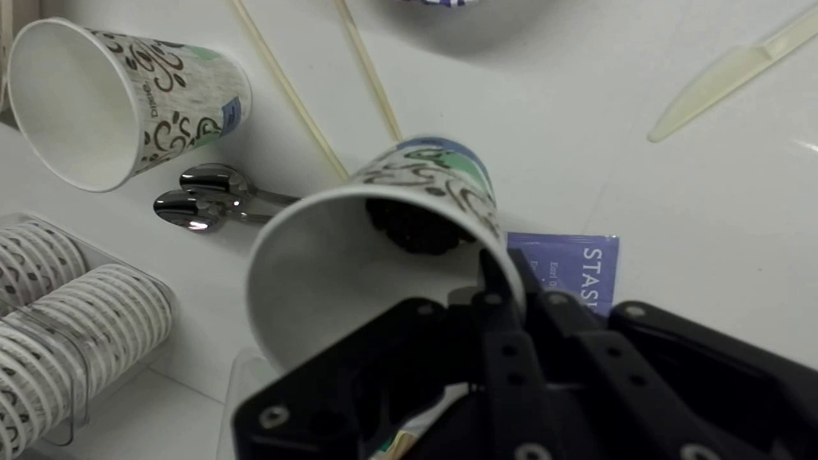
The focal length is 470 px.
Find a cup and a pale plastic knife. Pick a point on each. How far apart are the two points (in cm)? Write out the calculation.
Cup: pixel (84, 109), depth ≈ 27.2 cm
Pale plastic knife: pixel (748, 59), depth ≈ 24.7 cm
Difference in the image plane ≈ 36.7 cm
Depth difference = 27.2 - 24.7 = 2.5 cm
Distance = sqrt(difference in the image plane^2 + depth difference^2) = sqrt(36.7^2 + 2.5^2) = 36.8 cm
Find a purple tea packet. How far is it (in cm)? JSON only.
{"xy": [572, 259], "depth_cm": 31.0}
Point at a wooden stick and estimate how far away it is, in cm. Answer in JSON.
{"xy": [251, 27], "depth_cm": 32.2}
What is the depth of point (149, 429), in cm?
42.8
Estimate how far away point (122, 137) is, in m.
0.29
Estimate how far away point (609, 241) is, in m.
0.30
